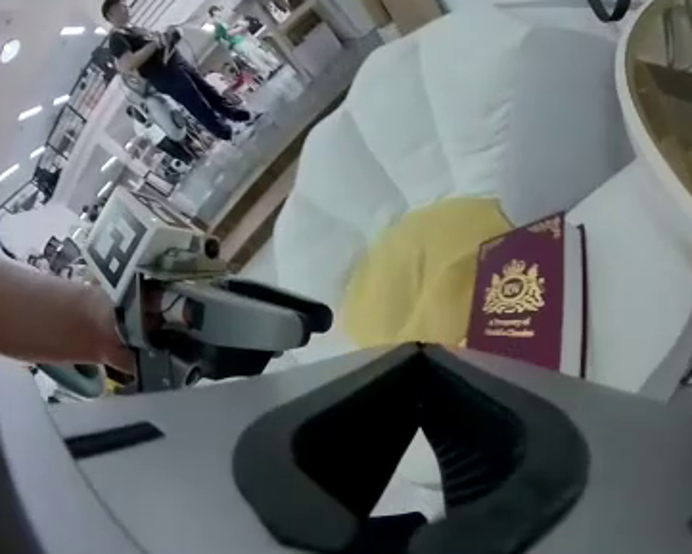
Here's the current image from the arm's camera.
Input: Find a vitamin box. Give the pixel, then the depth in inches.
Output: no vitamin box visible
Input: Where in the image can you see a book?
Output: <522, 294>
